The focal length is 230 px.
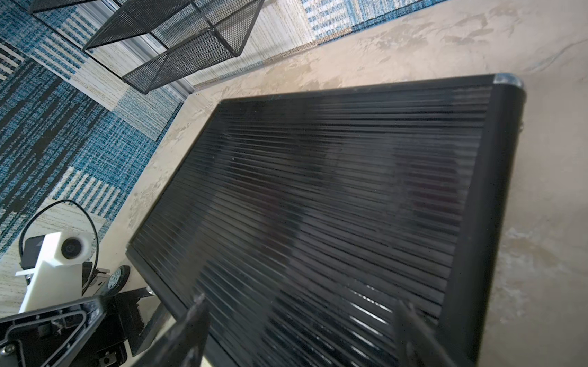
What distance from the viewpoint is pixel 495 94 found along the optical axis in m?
0.13

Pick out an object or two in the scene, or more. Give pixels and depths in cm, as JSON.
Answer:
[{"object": "ribbed lid", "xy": [334, 194], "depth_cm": 16.4}]

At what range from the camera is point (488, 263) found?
0.11m

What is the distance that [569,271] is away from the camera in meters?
0.12

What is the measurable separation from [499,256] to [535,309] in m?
0.03

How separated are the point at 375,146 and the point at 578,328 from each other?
0.13 meters

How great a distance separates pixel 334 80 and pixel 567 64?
0.698 ft

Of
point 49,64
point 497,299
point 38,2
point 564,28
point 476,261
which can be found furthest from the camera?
point 49,64

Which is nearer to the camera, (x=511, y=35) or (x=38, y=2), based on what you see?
(x=511, y=35)

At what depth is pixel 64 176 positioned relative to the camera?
51.4 centimetres

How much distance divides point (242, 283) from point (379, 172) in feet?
0.41

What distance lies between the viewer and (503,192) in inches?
4.49

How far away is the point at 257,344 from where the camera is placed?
0.15m

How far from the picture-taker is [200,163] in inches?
11.57

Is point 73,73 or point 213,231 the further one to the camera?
point 73,73

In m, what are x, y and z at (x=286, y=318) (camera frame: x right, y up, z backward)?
(-0.004, -0.078, -0.145)

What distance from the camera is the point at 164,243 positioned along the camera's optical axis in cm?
25.3

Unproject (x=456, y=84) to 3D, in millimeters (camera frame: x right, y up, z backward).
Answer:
(106, 60, -148)
